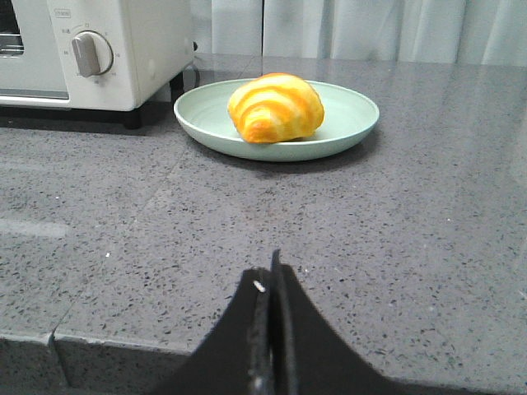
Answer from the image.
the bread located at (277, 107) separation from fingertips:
21.6cm.
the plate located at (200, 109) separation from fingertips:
33.0cm.
